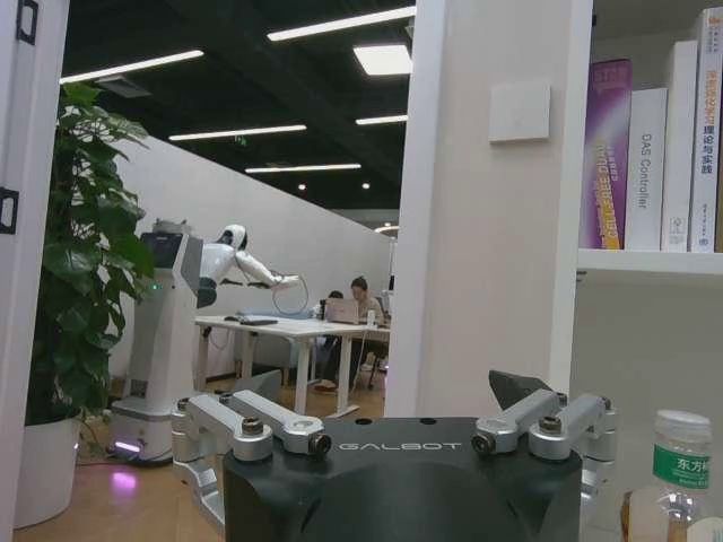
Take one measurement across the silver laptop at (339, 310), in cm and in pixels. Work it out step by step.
True size ~ 31.5 cm
Opposite edges: (325, 309), (357, 312)
Apparent size = sqrt((357 - 325)**2 + (312 - 309)**2) = 32 px
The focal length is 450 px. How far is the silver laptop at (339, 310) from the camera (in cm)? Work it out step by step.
Depth = focal length * true size / apparent size = 450 * 31.5 / 32 = 443.0 cm
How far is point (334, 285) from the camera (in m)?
5.556
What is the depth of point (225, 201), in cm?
416.0
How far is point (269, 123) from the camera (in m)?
6.227
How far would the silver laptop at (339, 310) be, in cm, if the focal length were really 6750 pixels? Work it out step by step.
Depth = focal length * true size / apparent size = 6750 * 31.5 / 32 = 6644.5 cm
